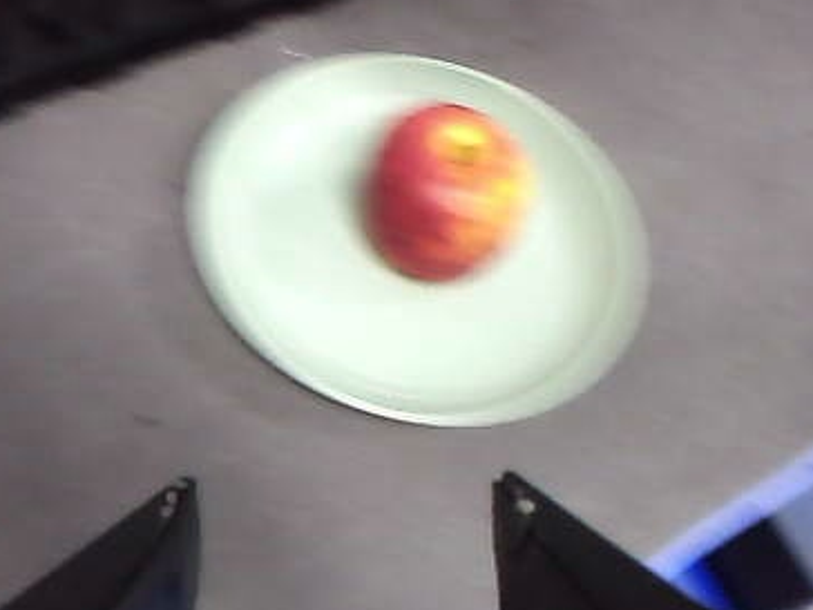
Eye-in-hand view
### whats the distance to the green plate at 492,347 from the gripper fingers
about 33.0 cm

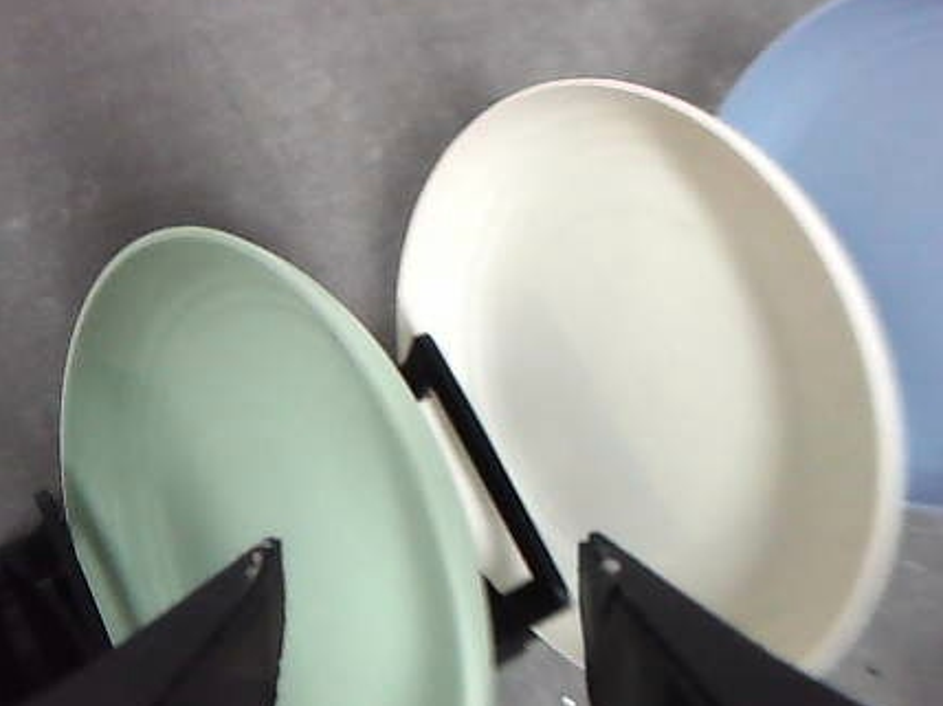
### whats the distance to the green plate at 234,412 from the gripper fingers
about 18.9 cm

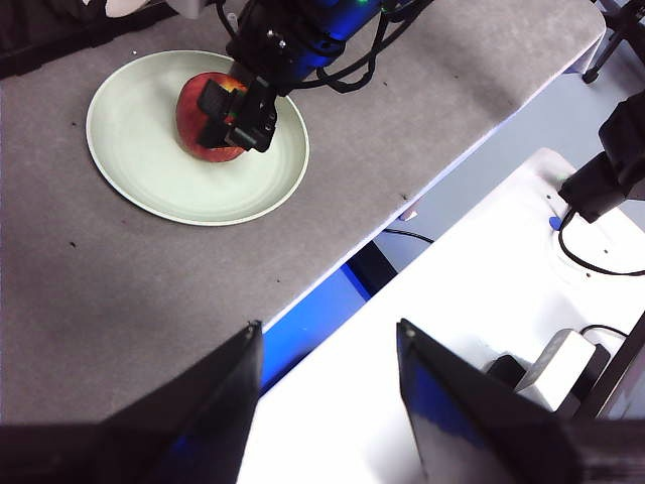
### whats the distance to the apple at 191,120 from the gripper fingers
about 32.6 cm

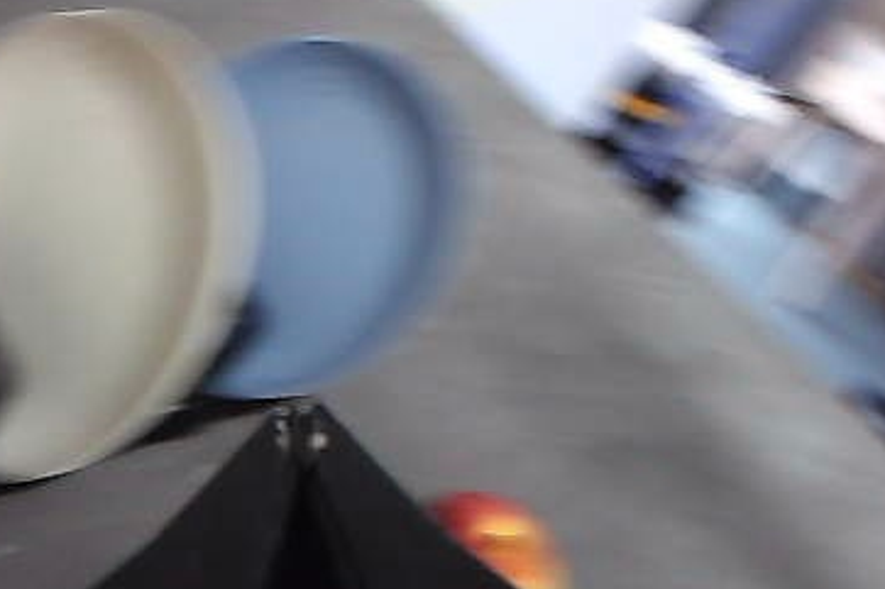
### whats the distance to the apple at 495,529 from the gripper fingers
about 43.9 cm

